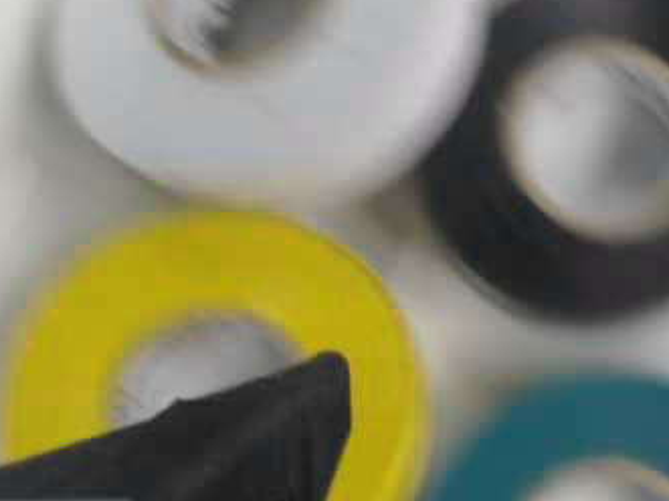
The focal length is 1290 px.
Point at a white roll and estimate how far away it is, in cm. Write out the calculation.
Location: (261, 17)
Edge pixels: (55, 34), (484, 34)
Span in the image = 484 - 55 = 429 px
Real span ≈ 8.3 cm
Distance from the camera = focal length * real span / span in the image = 1290 * 8.3 / 429 = 25.0 cm
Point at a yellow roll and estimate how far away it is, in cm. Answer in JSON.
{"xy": [199, 360], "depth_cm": 24.6}
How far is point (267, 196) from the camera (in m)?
0.24
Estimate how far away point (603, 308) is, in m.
0.24
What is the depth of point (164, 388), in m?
0.25
